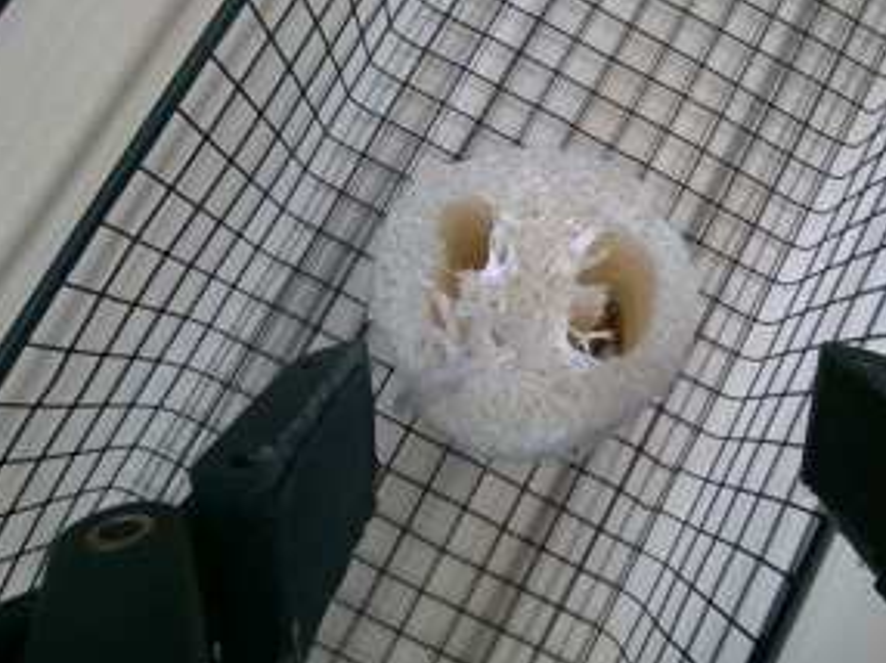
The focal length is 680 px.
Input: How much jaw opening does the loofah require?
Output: 5.7 centimeters
